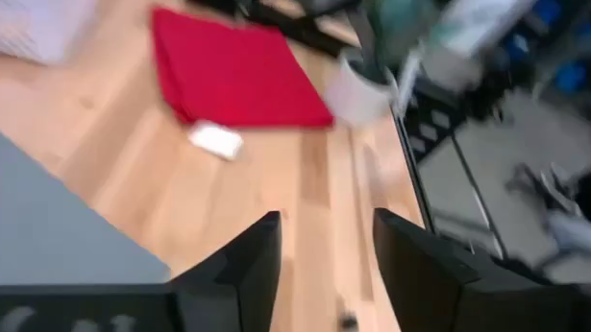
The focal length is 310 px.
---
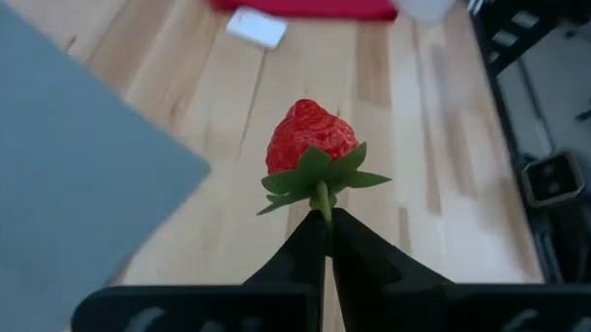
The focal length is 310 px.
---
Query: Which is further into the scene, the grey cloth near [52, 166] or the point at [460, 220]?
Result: the point at [460, 220]
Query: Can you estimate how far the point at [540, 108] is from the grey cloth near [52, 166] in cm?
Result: roughly 265.5 cm
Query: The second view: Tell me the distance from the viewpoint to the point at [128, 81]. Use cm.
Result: roughly 22.9 cm
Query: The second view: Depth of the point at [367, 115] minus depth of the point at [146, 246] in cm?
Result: roughly 11.0 cm
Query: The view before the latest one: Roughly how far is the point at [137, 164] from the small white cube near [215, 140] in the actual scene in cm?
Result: roughly 8.6 cm
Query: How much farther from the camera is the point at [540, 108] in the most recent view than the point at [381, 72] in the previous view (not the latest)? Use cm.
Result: 161.3 cm
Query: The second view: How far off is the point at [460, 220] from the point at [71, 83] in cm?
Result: roughly 31.9 cm
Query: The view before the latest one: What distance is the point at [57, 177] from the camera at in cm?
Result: roughly 25.6 cm
